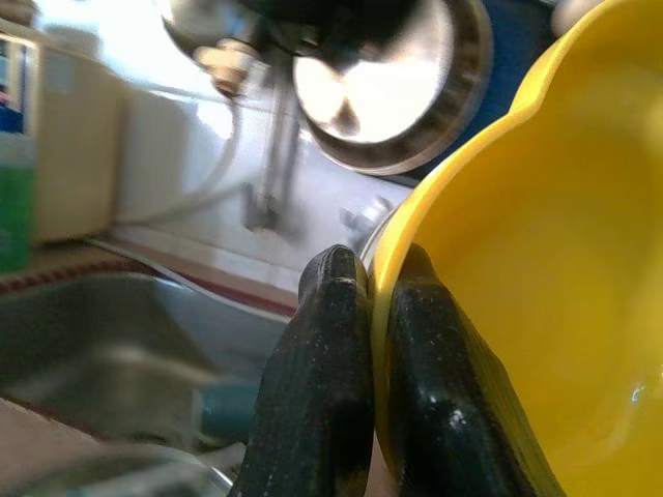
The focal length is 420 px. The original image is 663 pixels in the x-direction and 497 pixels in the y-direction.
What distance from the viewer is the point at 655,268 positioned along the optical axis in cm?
14.3

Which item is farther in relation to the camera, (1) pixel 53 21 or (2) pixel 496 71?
(1) pixel 53 21

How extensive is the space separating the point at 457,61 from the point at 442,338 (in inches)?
19.12

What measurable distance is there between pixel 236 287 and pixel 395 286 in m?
0.581

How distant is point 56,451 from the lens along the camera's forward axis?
10.58 inches

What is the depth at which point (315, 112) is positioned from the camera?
1.821 ft

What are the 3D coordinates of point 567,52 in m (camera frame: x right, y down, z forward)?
(0.046, -0.037, 0.081)

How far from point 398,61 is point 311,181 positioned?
0.212 m

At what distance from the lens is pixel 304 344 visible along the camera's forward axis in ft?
0.203

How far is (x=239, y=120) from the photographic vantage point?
0.644m

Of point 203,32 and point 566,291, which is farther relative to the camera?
point 203,32

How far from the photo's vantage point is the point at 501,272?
130 millimetres

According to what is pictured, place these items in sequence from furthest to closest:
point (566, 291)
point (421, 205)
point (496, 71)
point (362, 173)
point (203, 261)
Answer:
point (203, 261) → point (362, 173) → point (496, 71) → point (566, 291) → point (421, 205)

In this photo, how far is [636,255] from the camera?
0.142 m

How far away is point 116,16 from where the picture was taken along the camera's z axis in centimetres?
68.0

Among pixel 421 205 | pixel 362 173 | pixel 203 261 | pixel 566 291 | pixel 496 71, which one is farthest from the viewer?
pixel 203 261

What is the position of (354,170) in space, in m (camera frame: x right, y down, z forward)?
(0.032, -0.102, 0.589)

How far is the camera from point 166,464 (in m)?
0.244

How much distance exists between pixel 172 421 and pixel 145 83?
52.3 centimetres

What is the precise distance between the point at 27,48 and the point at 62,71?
41 mm

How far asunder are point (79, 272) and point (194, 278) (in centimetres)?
15.2

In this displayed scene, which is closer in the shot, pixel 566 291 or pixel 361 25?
pixel 566 291

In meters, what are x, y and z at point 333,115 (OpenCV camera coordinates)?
(0.002, -0.166, 0.545)
